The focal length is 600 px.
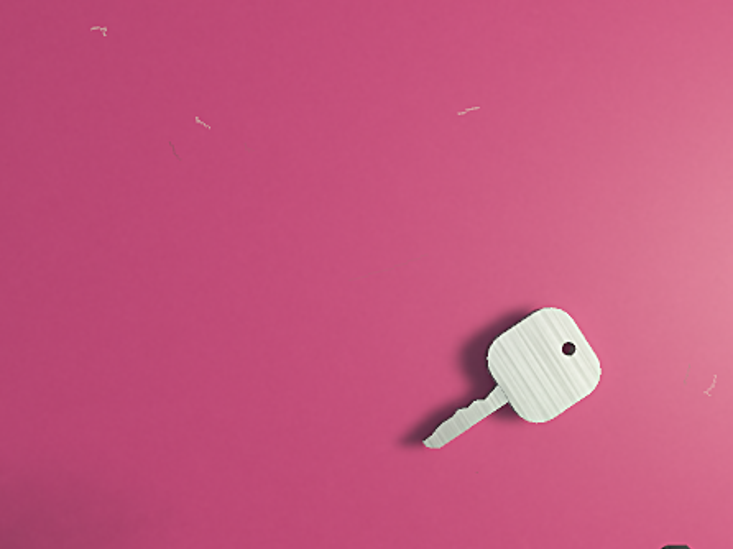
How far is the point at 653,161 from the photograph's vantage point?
0.18m

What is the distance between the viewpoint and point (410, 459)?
17.0 centimetres

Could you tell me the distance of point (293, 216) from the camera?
0.556ft

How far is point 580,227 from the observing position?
17.7 cm

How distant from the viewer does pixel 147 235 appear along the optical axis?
0.17 m

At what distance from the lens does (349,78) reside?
172 mm

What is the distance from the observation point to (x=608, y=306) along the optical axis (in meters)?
0.18

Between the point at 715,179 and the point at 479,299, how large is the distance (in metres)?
0.08

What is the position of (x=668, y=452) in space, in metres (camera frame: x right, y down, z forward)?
(0.087, 0.052, 0.177)

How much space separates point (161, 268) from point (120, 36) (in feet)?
0.21

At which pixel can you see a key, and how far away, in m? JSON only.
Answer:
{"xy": [530, 373], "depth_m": 0.171}

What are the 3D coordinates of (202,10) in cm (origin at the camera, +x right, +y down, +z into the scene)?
(-4.6, -7.3, 16.9)

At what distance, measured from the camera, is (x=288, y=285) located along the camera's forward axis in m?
0.17
